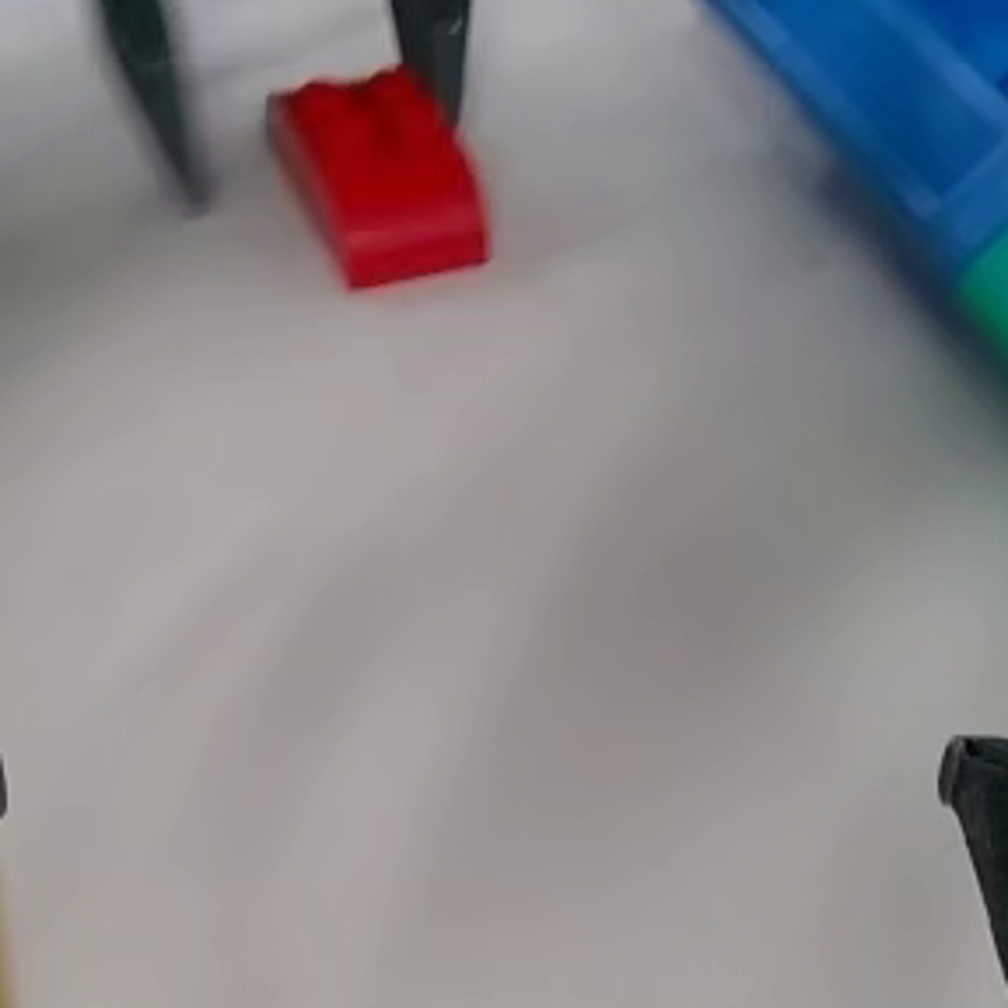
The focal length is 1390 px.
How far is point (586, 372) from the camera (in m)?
0.269
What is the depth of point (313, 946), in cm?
19.1
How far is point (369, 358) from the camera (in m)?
0.272
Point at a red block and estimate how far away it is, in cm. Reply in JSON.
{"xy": [376, 162], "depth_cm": 28.8}
